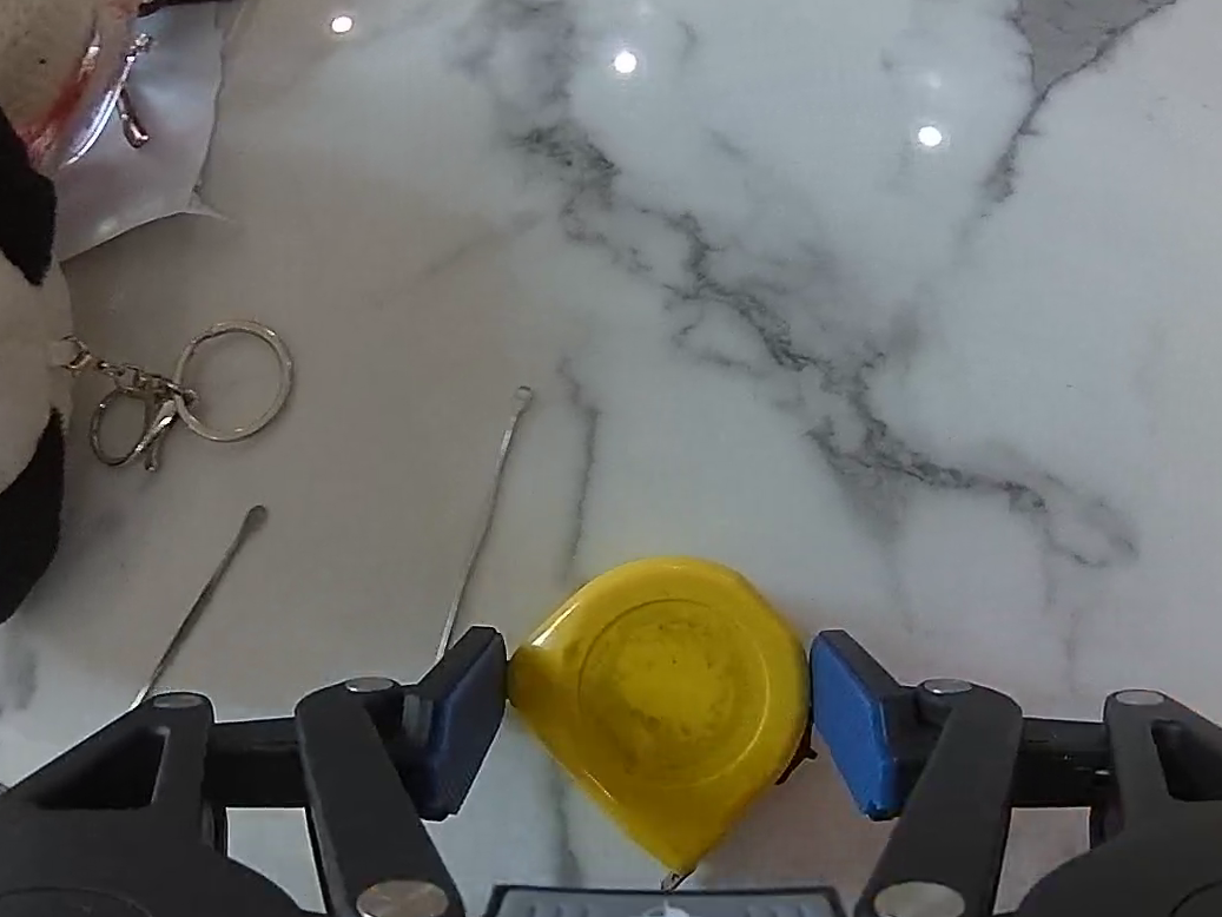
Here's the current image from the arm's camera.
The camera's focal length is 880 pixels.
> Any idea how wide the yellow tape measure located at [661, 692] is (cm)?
Best guess: 4.7 cm.
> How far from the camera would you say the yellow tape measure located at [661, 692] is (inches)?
The yellow tape measure located at [661, 692] sits about 5.7 in away.
